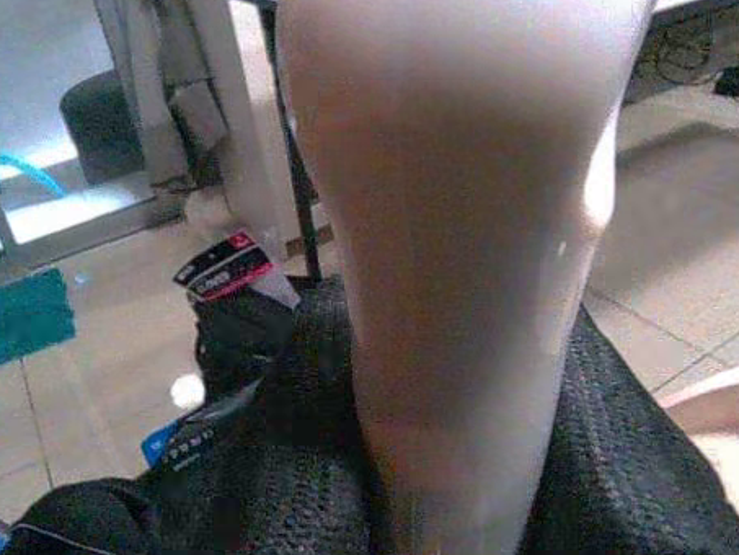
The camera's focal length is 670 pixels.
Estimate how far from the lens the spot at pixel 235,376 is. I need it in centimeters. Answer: 88.4 centimeters
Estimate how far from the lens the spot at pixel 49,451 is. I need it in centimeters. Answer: 116.9 centimeters
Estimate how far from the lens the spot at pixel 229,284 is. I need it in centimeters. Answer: 94.0 centimeters
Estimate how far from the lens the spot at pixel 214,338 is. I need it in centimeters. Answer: 92.8 centimeters
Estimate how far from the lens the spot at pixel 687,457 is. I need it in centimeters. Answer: 6.1 centimeters
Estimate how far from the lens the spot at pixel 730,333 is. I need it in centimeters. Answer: 116.1 centimeters
